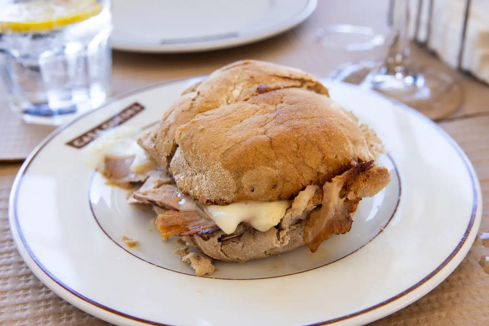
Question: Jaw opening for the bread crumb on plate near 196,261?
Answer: I'd estimate 1.7 centimetres.

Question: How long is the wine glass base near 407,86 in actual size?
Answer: Maybe 8.7 centimetres.

